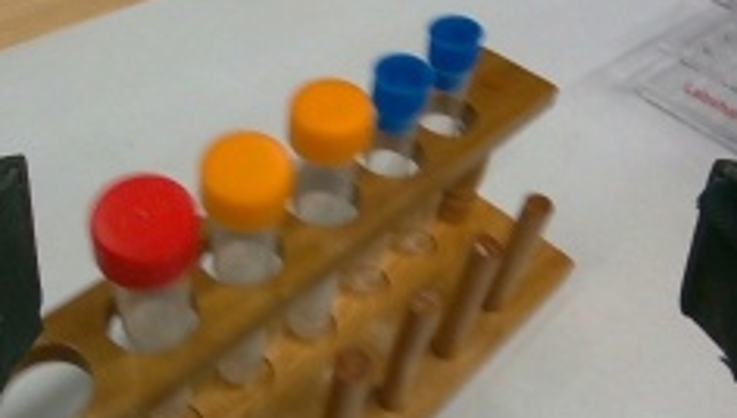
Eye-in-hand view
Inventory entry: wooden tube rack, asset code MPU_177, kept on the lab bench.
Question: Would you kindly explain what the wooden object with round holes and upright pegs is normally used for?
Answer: It is normally used to hold test tubes upright.

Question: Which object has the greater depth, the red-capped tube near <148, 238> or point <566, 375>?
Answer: My answer is point <566, 375>.

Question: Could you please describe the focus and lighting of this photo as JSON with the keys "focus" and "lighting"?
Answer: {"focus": "slightly blurry", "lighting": "adequately lit"}

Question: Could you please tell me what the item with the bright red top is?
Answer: It is a clear tube with a red screw-style cap.

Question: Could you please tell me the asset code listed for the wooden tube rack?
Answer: The asset code listed for the wooden tube rack is MPU_177.

